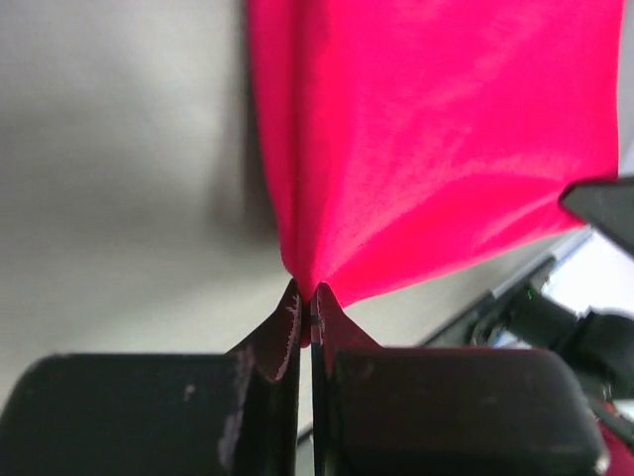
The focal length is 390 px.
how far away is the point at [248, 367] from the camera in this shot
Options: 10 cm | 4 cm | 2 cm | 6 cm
4 cm
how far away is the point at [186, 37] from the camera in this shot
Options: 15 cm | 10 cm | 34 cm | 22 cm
10 cm
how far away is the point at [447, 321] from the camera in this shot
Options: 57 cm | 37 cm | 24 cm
37 cm
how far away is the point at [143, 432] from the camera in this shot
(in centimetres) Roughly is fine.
3 cm
